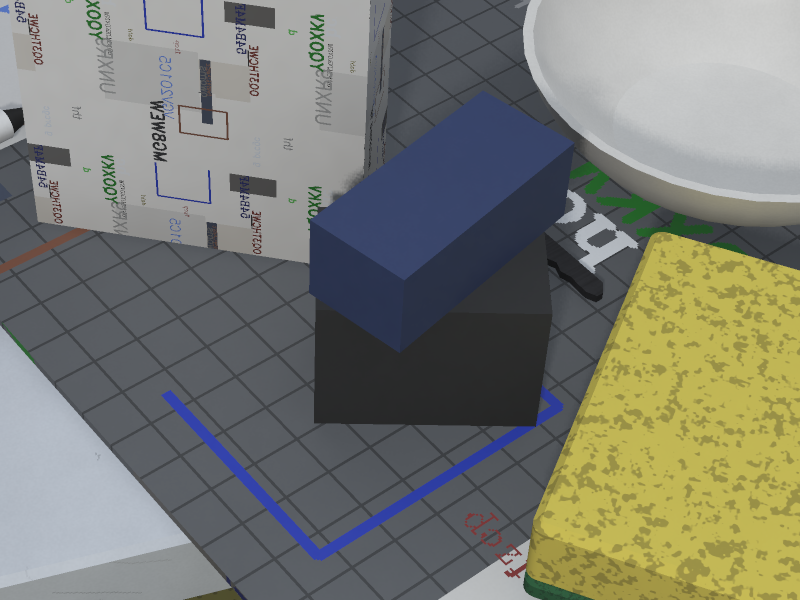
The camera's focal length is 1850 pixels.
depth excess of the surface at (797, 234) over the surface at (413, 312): 4.0 inches.
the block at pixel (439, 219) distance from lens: 17.2 inches.
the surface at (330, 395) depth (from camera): 18.6 inches.
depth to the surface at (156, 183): 20.0 inches.
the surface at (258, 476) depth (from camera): 18.4 inches.
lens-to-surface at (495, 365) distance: 18.3 inches.
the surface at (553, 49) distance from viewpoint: 21.8 inches.
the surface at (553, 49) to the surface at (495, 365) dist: 5.1 inches.
